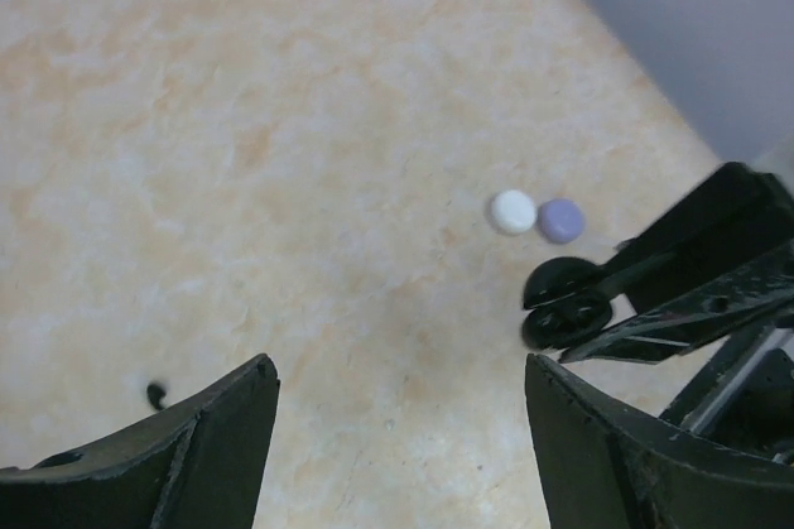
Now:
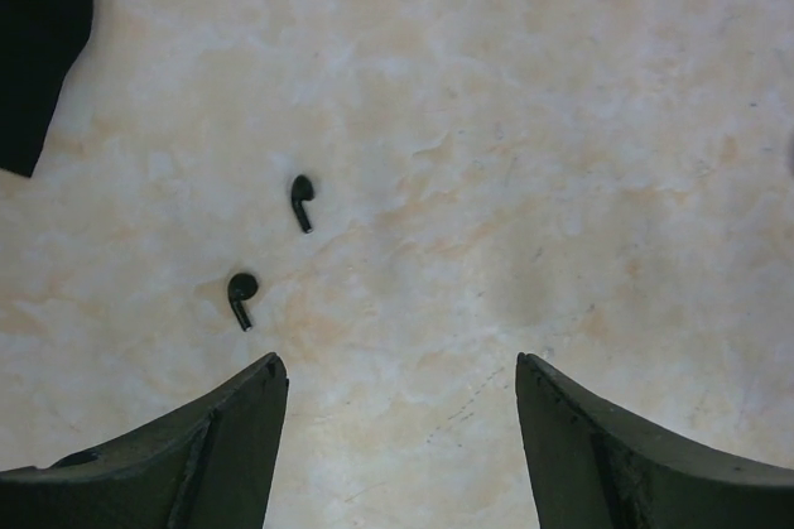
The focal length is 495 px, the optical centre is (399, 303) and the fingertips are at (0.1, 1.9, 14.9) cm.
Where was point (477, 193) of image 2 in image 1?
[286, 339]
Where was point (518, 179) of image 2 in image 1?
[311, 318]
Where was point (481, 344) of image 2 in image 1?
[336, 441]
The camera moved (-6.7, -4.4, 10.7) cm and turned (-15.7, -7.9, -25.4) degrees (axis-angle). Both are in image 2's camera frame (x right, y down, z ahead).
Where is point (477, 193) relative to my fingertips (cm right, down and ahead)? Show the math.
In image 1: (286, 339)
Lens distortion: small
Without the rotation = (286, 339) rotated by (15.7, 7.9, 25.4) degrees = (378, 169)
Parallax in x = 378 - 477 = -99 px
Pixels from centre = 378 - 399 = -21 px
Depth = (focal length * move right - pixels from centre * move ahead) / parallax = (495 * (-6.7) - (-21) * 10.7) / (-99) = (-3316.5 - (-224.7)) / (-99) = -3091.8 / (-99) = 31.2 cm
Right of the camera = (x - centre x) * depth / focal length = (477 - 399) * 31.2 / 495 = 4.9 cm
Down from the camera = (y - centre y) * depth / focal length = (193 - 303) * 31.2 / 495 = -6.9 cm
Offset = (right, down, depth) - fingertips = (4.9, -6.9, 31.2) - (0.1, 1.9, 14.9) = (4.8, -8.8, 16.3) cm
Is that point where the fingertips would close? no
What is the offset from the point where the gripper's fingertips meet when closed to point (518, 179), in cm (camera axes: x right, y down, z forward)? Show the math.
In image 1: (311, 318)
Lens distortion: small
Without the rotation = (311, 318) rotated by (15.7, 7.9, 25.4) degrees = (409, 159)
Parallax in x = 409 - 518 = -109 px
Pixels from centre = 409 - 399 = 10 px
Depth = (focal length * move right - pixels from centre * move ahead) / parallax = (495 * (-6.7) - 10 * 10.7) / (-109) = (-3316.5 - 107) / (-109) = -3423.5 / (-109) = 31.4 cm
Right of the camera = (x - centre x) * depth / focal length = (518 - 399) * 31.4 / 495 = 7.5 cm
Down from the camera = (y - centre y) * depth / focal length = (179 - 303) * 31.4 / 495 = -7.9 cm
Offset = (right, down, depth) - fingertips = (7.5, -7.9, 31.4) - (0.1, 1.9, 14.9) = (7.4, -9.8, 16.5) cm
Is that point where the fingertips would close? no
